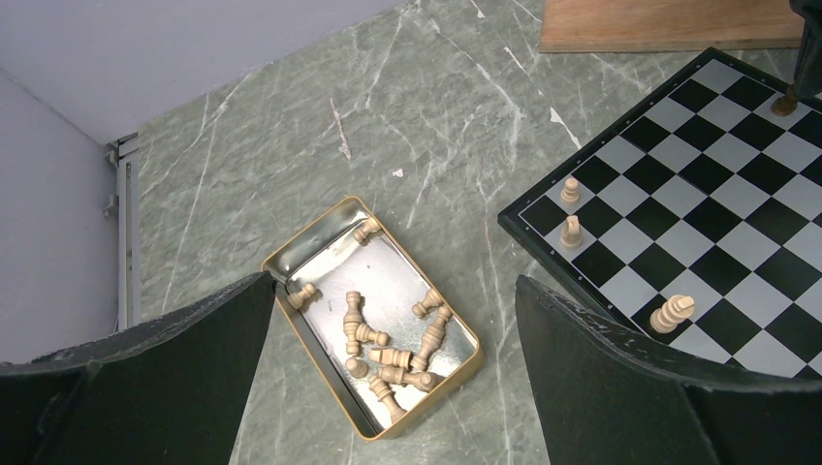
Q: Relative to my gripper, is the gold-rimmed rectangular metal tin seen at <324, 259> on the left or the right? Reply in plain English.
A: With the gripper as reference, the gold-rimmed rectangular metal tin seen at <324, 259> sits to the left.
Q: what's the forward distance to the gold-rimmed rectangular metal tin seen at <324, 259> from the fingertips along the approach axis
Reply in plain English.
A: Along where the gripper points, the separation between its tips and the gold-rimmed rectangular metal tin seen at <324, 259> is 6.8 in.
